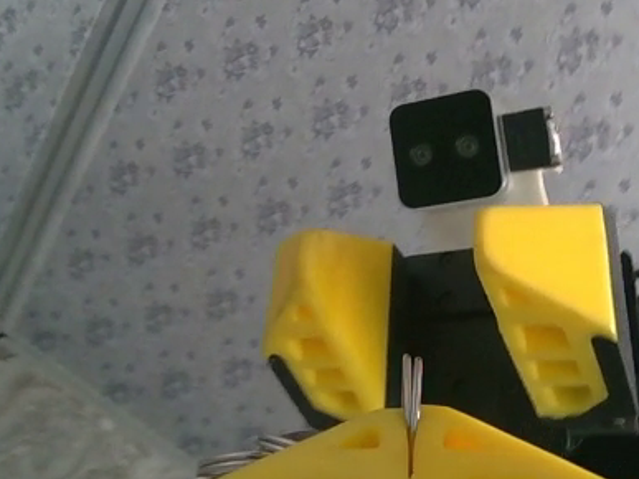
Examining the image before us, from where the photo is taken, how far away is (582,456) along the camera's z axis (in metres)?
0.283

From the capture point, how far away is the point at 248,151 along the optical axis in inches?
28.65

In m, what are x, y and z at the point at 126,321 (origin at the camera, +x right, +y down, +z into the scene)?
(-0.235, 0.100, 0.839)

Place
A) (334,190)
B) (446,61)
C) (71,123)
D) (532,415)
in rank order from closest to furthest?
(532,415), (446,61), (334,190), (71,123)

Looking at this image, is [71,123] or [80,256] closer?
[71,123]

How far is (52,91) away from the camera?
0.721 m

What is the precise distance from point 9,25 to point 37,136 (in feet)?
0.551

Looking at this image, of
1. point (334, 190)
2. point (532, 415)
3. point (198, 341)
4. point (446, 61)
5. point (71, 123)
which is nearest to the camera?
point (532, 415)

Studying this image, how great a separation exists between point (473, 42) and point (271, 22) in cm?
21.3

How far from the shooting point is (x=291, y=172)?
0.719 m

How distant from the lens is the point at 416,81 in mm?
649

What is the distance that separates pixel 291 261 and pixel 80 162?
0.685 meters

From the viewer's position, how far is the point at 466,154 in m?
0.235

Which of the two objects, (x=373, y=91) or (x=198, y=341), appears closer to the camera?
(x=373, y=91)

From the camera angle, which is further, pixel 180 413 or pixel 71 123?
pixel 180 413

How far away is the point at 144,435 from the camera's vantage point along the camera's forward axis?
2.713 feet

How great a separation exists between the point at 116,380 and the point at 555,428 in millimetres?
766

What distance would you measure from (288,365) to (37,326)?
786 mm

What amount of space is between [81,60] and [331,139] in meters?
0.283

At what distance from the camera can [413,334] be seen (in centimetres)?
22.1

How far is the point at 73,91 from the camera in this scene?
2.421 ft

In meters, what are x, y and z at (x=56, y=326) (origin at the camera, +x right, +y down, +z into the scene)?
(-0.330, 0.109, 0.873)

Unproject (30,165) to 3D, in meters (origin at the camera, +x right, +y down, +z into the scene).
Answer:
(-0.326, -0.085, 0.774)
